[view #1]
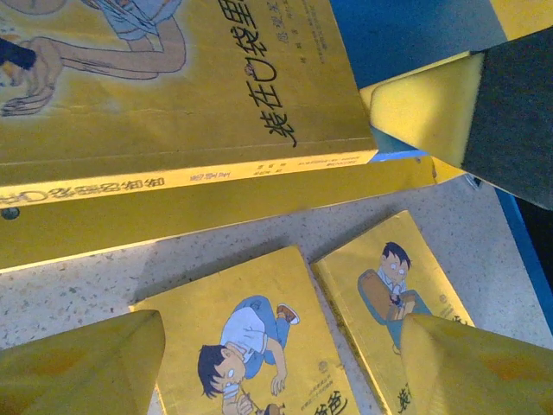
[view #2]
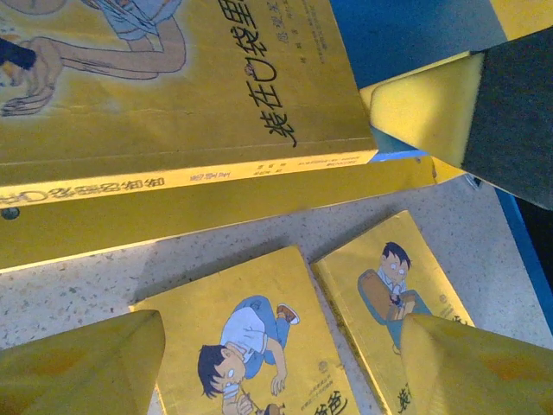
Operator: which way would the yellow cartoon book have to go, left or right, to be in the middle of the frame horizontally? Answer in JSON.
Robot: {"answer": "left"}
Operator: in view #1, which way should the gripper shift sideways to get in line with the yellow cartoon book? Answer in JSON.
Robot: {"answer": "right"}
